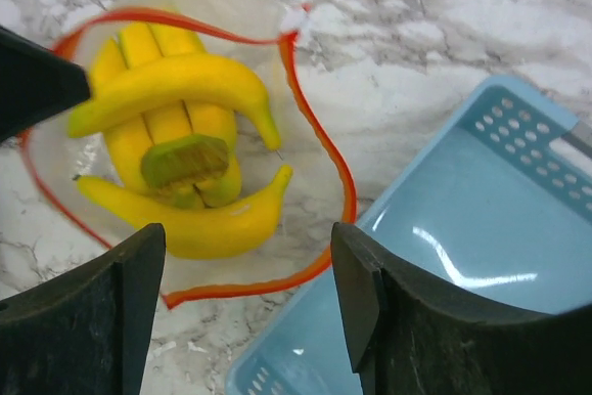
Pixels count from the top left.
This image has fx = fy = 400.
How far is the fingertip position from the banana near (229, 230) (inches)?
4.8

